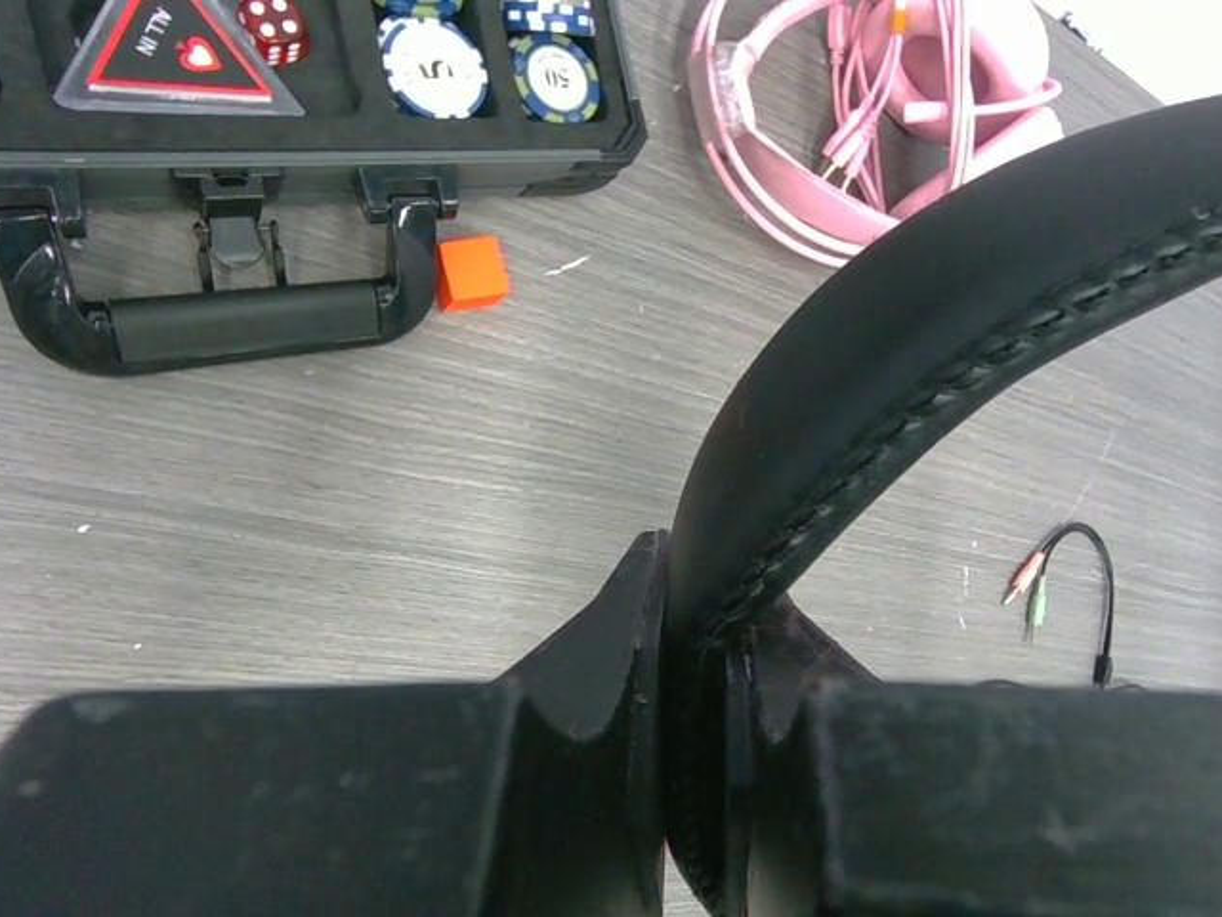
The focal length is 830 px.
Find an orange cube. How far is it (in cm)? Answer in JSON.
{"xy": [472, 287], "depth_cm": 34.7}
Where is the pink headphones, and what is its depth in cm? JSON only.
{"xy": [940, 62], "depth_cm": 43.5}
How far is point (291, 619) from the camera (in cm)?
32.1
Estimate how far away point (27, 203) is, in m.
0.252
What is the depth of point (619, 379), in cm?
40.6
